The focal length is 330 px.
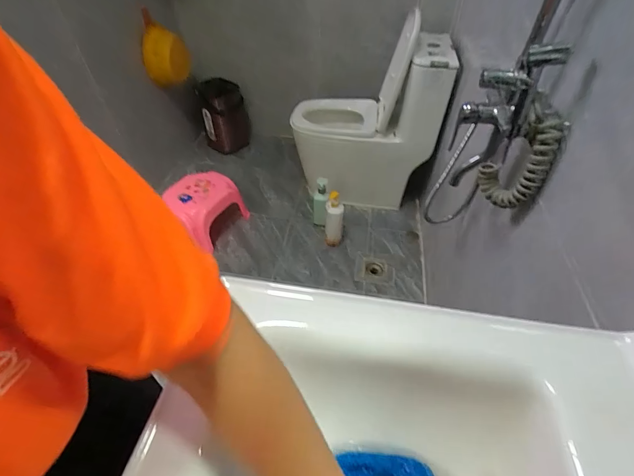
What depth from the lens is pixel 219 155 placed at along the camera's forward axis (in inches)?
80.22

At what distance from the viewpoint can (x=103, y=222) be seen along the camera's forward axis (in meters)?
0.164

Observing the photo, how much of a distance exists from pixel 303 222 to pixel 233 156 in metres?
0.740

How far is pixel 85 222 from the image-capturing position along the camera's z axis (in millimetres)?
158

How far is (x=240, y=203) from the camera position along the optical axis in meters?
1.581

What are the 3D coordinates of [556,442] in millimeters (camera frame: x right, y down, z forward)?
(225, 192, 310)

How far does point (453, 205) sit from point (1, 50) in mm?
969

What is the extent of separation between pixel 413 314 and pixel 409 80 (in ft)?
3.753

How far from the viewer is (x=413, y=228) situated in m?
1.634

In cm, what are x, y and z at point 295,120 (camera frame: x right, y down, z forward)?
(-9.9, -54.6, 153.4)

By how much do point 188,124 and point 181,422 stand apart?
76.78 inches

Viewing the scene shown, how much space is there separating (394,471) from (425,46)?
1399mm

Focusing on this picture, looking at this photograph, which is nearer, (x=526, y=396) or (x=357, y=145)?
(x=526, y=396)

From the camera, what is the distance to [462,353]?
35.1 cm

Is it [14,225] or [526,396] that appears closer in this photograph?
[14,225]

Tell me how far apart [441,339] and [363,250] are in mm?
1126

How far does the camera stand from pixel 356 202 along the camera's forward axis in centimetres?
165.4

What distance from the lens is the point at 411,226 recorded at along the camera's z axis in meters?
1.626

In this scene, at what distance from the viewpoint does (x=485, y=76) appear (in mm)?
600

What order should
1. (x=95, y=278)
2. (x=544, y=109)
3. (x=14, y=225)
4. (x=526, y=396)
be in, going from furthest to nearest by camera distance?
(x=544, y=109) → (x=526, y=396) → (x=95, y=278) → (x=14, y=225)

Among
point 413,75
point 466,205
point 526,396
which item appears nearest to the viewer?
point 526,396

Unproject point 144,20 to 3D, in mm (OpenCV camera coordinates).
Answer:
(-853, -1072, 1624)

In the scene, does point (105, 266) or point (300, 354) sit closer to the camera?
point (105, 266)
